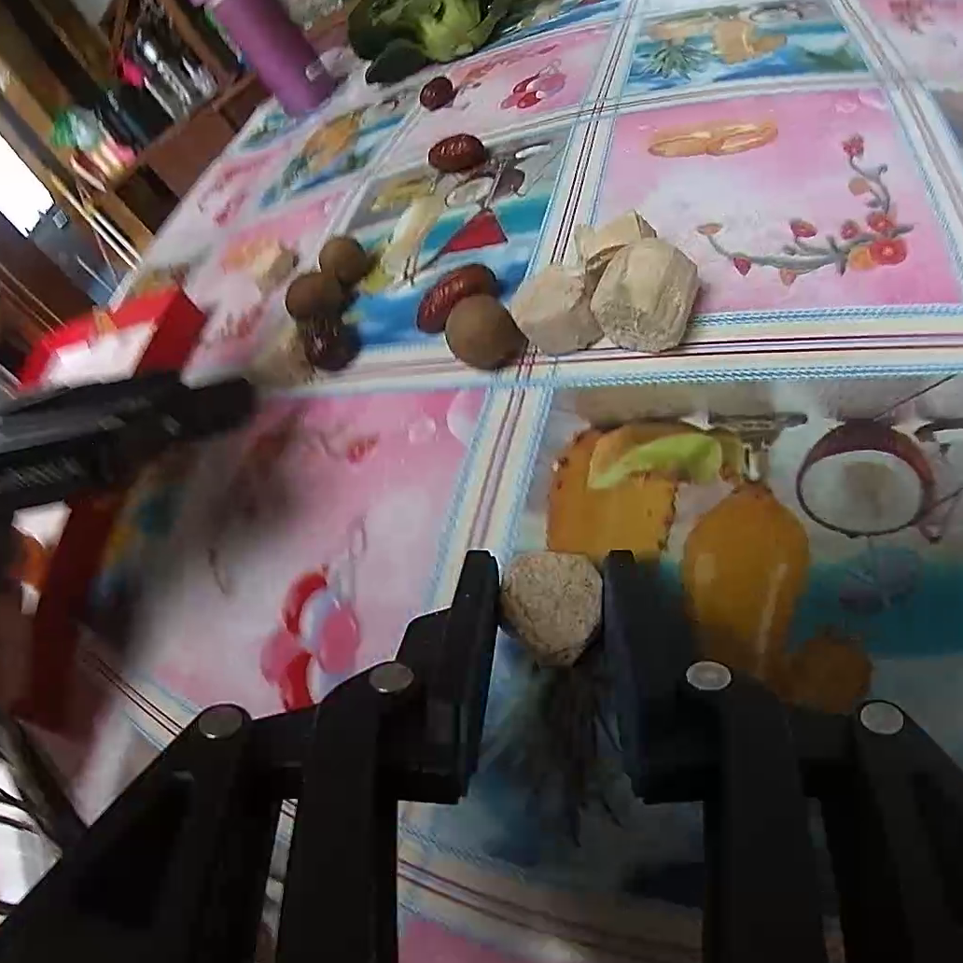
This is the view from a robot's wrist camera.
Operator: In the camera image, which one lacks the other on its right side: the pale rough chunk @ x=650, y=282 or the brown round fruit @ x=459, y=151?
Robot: The pale rough chunk.
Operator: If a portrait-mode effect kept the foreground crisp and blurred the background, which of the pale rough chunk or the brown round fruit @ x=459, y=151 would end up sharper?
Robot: The pale rough chunk.
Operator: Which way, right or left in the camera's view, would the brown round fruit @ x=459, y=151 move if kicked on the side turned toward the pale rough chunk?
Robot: Left.
